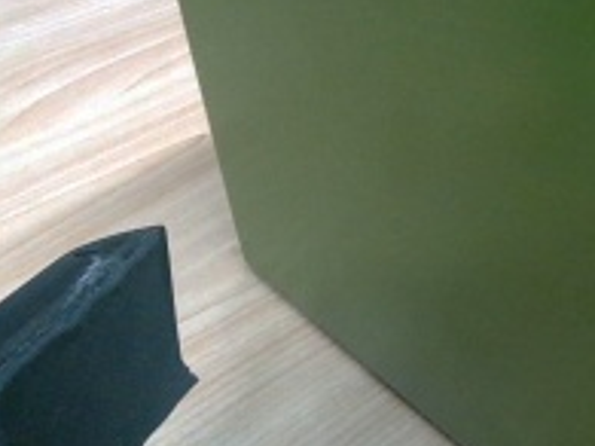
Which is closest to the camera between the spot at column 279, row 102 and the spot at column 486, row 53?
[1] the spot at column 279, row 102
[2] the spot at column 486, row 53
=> 2
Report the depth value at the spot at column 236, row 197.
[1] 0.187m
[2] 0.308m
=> 1
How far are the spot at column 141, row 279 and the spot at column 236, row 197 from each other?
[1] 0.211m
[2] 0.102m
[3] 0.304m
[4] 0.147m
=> 2
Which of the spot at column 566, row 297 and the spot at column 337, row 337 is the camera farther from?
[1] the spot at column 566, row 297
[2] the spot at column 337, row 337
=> 2
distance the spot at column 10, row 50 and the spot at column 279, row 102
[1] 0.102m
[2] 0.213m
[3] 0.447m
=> 2
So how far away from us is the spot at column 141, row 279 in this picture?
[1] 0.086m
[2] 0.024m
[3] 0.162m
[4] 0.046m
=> 1
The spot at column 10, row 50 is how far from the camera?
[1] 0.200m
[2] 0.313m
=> 2
